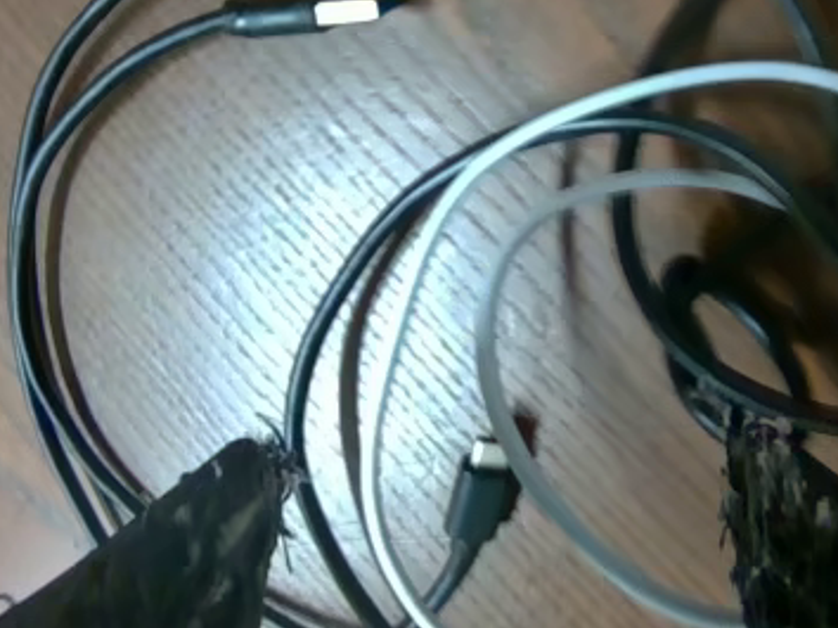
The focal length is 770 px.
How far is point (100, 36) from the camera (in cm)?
18.4
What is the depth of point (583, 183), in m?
0.153
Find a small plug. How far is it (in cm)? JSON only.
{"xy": [292, 10], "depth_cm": 15.4}
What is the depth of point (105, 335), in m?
0.203
